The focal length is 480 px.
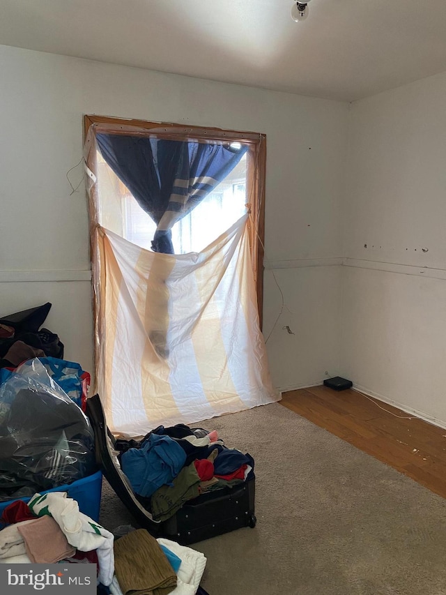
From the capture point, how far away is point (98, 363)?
2998 millimetres

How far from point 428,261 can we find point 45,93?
2.58m

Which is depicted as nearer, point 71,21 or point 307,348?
point 71,21

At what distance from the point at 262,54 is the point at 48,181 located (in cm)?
141

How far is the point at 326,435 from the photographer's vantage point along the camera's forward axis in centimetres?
302

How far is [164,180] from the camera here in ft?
10.1

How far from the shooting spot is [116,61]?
110 inches

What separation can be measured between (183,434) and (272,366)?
55.4 inches

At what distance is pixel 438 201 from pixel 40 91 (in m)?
2.51

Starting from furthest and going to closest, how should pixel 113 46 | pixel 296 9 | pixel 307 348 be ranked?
pixel 307 348 > pixel 113 46 > pixel 296 9

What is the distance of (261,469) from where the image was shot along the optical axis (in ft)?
8.55

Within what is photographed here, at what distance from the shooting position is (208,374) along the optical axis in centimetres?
336

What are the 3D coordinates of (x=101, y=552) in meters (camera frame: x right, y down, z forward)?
(-0.39, 0.82, 1.54)

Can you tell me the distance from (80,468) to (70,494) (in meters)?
0.11

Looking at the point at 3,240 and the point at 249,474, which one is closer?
the point at 249,474

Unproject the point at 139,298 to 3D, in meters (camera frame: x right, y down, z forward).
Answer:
(-0.54, 0.01, 3.06)

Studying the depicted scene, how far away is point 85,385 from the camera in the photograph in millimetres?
2475

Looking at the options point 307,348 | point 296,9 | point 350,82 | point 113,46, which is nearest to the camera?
point 296,9

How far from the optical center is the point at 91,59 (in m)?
2.78

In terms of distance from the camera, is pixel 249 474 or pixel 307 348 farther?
pixel 307 348

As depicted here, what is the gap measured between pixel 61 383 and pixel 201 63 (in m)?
1.97

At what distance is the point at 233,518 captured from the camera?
2115 mm

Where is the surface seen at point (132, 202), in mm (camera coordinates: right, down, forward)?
(-574, -603, 3035)
